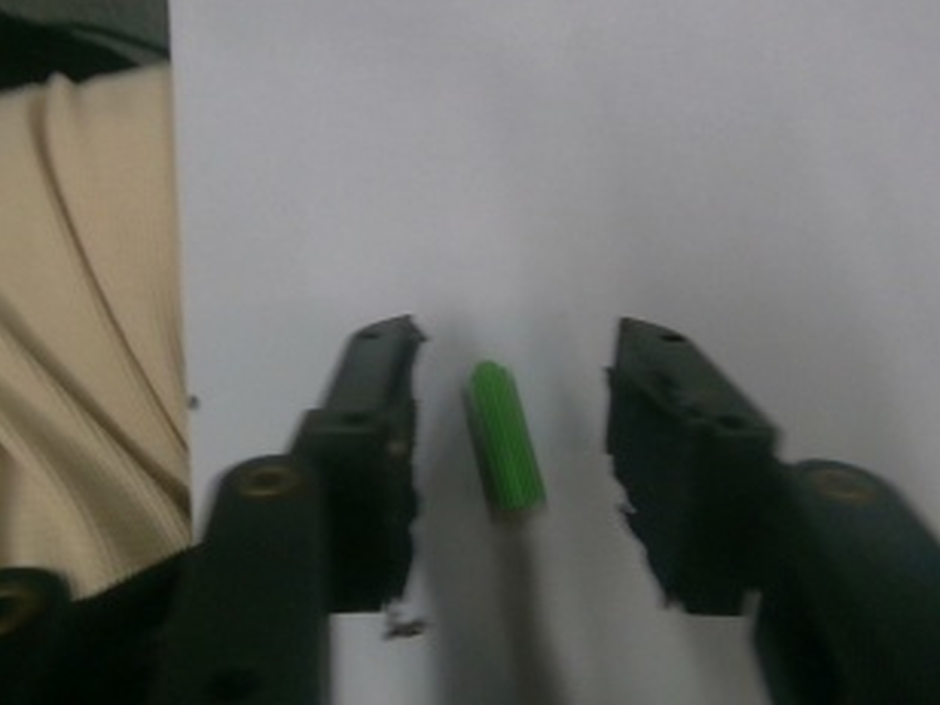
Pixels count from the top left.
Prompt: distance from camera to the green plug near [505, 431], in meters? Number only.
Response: 0.115

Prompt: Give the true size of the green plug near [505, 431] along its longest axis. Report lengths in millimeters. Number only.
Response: 27

